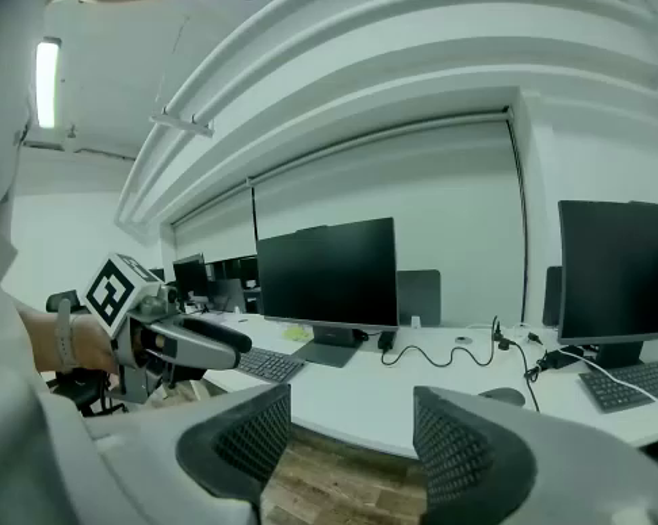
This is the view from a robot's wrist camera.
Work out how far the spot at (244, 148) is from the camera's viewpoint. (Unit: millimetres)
1344
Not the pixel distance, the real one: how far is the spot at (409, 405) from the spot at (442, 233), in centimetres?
84.5
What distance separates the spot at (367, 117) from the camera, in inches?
37.2
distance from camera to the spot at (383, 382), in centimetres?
47.4
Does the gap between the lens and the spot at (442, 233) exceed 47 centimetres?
yes
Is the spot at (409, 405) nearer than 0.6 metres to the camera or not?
yes
